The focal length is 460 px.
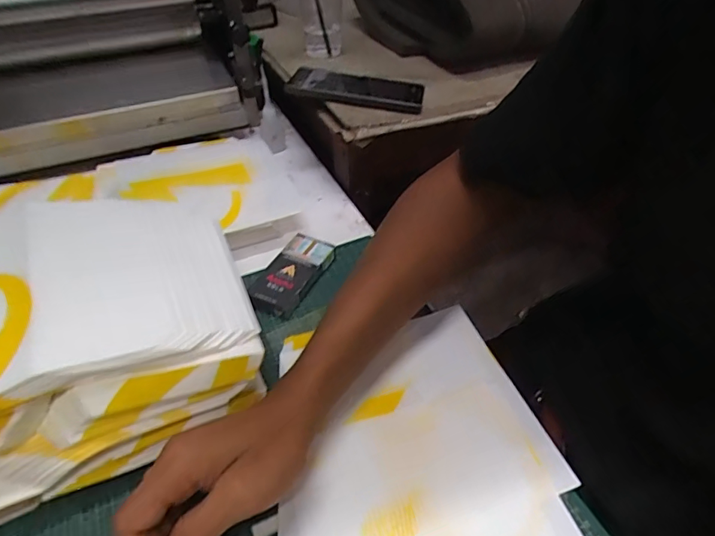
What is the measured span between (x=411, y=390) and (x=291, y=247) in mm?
193

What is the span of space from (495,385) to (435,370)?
50 mm

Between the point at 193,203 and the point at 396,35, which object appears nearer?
the point at 193,203

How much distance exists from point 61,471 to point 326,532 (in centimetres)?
17.2

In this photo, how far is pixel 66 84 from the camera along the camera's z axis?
2.433 feet

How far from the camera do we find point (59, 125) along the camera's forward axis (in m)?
0.557

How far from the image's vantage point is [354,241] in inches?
20.05

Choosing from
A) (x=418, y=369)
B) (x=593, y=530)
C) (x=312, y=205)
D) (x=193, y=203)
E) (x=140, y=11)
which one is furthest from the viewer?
(x=140, y=11)

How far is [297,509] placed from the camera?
12.07 inches

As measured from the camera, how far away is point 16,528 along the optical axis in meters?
0.309

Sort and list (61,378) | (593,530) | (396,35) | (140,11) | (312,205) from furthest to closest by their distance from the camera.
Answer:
(396,35) → (140,11) → (312,205) → (593,530) → (61,378)

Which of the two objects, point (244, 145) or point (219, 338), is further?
point (244, 145)

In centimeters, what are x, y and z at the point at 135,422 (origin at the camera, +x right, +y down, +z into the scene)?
(-14.6, 10.1, 30.3)

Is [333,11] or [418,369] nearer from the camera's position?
[418,369]

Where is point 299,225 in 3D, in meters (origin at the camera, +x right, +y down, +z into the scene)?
(-0.066, -0.049, 0.527)

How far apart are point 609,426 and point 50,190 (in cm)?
67.9

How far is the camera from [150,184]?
1.671ft

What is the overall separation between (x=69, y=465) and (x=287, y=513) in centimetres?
14.1

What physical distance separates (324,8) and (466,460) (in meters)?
0.635

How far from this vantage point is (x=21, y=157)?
0.574 m

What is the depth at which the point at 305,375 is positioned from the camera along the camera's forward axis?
32.4 centimetres

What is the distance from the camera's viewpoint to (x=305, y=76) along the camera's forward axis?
22.61 inches

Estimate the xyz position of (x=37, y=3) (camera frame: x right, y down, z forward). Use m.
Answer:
(-0.473, -0.391, 0.683)
